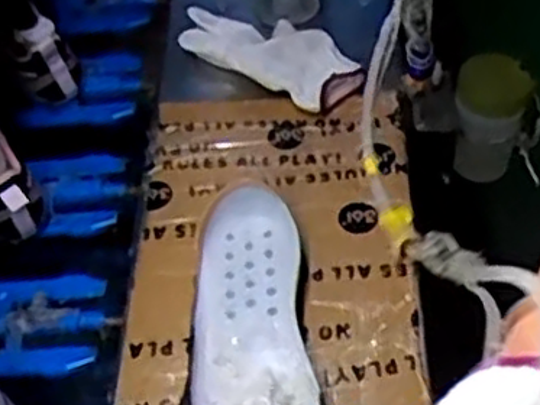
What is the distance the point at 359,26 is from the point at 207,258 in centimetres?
32.0

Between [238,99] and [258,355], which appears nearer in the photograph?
[258,355]

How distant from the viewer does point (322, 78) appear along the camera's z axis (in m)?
0.82

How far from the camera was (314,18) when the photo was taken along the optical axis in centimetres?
88.8

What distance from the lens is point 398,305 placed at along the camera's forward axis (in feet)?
2.34

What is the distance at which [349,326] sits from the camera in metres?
0.71

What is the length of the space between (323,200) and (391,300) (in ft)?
0.37

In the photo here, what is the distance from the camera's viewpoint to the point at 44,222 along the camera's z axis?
32.62 inches

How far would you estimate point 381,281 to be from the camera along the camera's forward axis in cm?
72.8

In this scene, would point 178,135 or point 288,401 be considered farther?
point 178,135

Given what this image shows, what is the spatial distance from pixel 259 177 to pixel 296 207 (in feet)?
0.15

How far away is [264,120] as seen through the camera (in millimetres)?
832

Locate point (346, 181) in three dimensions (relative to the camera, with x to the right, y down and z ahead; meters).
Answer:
(0.067, -0.018, 0.790)

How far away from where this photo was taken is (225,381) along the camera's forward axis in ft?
2.20

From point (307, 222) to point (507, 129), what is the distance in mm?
283

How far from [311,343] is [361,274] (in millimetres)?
73

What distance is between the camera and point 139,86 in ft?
3.07

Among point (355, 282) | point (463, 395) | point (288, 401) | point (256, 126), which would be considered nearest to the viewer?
point (463, 395)

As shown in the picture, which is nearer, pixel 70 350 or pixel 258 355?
pixel 258 355

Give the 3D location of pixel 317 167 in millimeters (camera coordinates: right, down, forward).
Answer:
(43, -32, 802)

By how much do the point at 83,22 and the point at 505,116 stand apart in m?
0.46

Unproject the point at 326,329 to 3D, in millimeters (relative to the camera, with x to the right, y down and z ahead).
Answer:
(44, 98, 705)

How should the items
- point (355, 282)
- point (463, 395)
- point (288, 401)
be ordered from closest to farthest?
point (463, 395) → point (288, 401) → point (355, 282)
